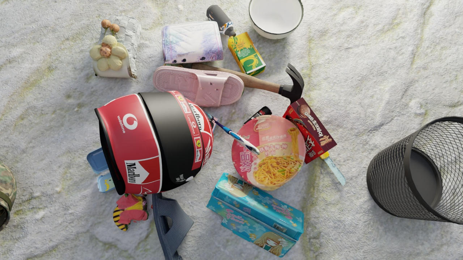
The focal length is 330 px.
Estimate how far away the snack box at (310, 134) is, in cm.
81.8
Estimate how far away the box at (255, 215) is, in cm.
81.1
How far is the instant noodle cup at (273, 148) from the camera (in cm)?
82.2
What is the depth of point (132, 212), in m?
0.78
